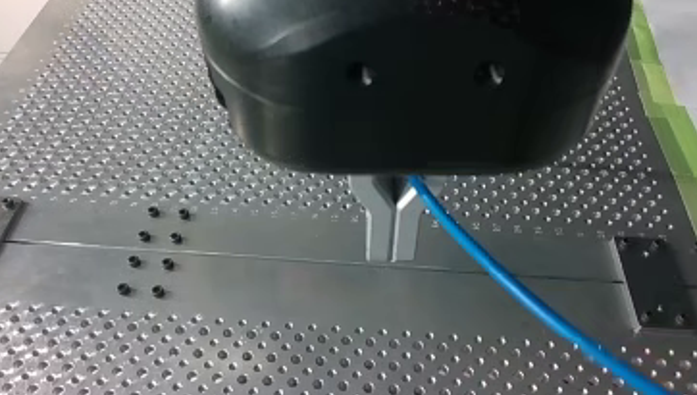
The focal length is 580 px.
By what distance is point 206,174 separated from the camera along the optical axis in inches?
24.17

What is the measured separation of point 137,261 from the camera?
532 mm

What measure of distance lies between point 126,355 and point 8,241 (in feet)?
0.593

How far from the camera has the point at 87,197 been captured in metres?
0.588

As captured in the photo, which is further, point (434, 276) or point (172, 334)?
point (434, 276)

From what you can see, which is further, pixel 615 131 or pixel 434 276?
pixel 615 131

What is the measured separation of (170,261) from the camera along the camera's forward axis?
1.754ft

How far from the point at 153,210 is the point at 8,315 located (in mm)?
152

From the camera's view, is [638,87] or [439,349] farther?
[638,87]

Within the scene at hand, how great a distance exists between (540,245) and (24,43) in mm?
680

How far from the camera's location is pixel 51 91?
2.299ft

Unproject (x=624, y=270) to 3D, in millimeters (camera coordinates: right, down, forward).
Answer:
(253, 67, 535)

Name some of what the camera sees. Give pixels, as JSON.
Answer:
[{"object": "blue cable", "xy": [515, 295]}]

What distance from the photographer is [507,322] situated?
50.1 cm

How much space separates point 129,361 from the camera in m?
0.470

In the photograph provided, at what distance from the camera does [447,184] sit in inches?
24.13

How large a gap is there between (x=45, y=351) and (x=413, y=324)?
0.303 m

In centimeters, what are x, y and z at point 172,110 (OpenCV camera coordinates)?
(-20.4, -10.0, 68.2)
